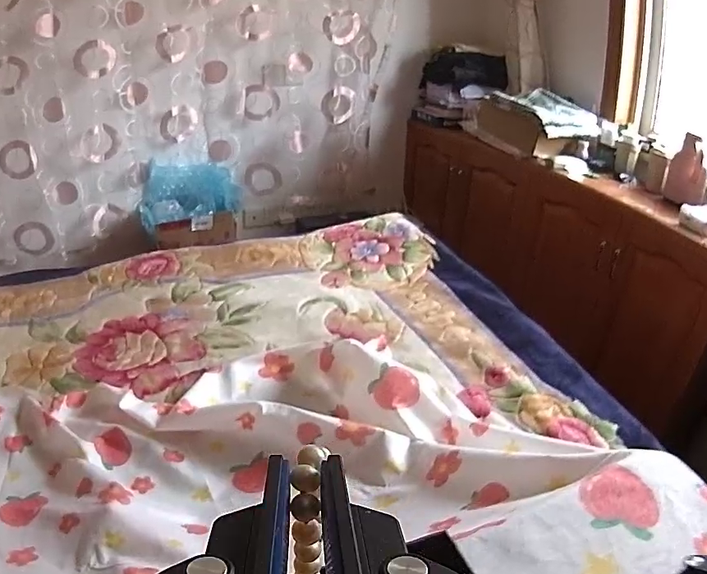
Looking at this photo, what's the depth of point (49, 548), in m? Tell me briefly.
Close to 0.48 metres.
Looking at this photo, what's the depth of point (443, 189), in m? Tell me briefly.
Point (443, 189) sits about 2.07 metres away.
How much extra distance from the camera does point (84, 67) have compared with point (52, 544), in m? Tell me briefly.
Around 1.01 metres, I think.
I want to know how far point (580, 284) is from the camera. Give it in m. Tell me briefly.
It's 1.51 metres away.
